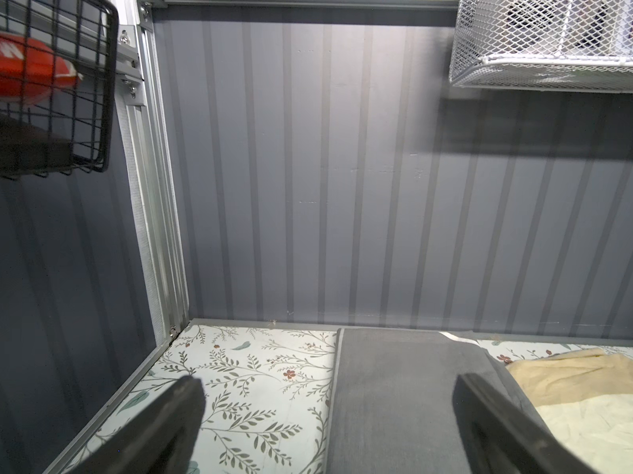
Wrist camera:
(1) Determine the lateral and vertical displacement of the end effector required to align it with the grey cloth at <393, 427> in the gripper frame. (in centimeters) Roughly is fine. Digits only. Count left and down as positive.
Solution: [-7, 19]
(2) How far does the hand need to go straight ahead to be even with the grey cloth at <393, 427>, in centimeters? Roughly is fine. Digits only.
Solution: 9
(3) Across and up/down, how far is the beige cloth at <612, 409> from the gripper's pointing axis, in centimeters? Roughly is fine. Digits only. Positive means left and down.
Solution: [-33, 22]
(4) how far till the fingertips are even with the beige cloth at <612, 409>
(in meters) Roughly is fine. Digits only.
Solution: 0.12
